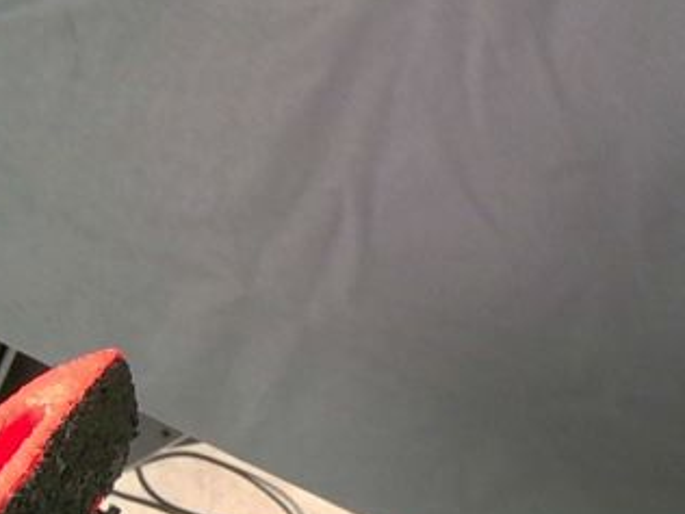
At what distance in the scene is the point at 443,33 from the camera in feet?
0.691

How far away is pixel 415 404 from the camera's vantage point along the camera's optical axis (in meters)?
0.244

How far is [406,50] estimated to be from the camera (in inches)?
8.40

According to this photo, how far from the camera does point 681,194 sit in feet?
0.704

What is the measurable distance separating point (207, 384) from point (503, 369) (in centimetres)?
8.5

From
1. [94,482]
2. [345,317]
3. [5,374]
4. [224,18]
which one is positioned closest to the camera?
[94,482]

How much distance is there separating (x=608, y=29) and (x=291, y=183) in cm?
9.3

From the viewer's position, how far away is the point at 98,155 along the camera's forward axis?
23.3 cm

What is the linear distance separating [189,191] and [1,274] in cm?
5.9

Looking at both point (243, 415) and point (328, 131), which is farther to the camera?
point (243, 415)

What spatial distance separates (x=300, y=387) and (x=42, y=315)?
75 mm

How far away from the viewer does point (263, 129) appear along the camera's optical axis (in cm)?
22.5

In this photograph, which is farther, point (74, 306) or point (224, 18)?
point (74, 306)

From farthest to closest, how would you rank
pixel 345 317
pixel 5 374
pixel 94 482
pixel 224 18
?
pixel 5 374, pixel 345 317, pixel 224 18, pixel 94 482

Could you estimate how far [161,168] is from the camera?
0.232 meters

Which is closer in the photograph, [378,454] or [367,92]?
[367,92]

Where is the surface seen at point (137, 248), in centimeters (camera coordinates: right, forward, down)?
(-5.5, 24.0, -0.3)

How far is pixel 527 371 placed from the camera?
236 millimetres

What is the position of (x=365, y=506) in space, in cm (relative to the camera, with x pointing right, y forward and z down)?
(0.8, 25.7, 7.3)

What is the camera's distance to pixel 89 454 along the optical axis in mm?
92

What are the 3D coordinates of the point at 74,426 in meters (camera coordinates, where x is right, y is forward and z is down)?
(-0.026, 0.089, 0.016)

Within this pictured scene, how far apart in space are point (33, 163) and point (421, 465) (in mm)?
137

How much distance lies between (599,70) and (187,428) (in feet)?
0.508
